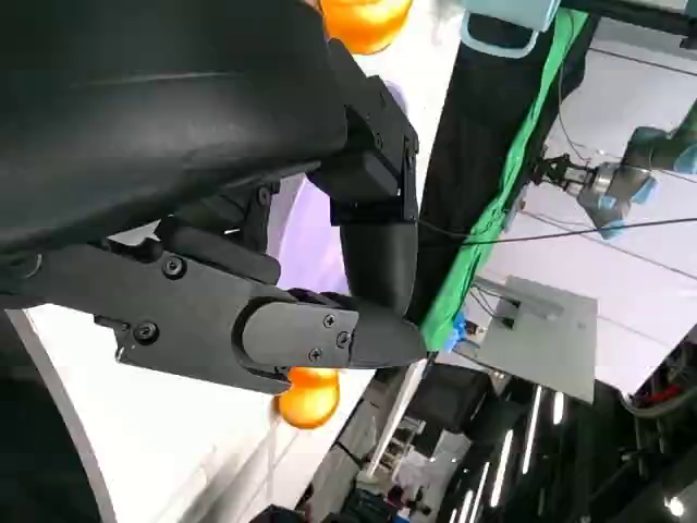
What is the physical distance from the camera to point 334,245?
1.291ft

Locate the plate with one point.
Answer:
(316, 234)
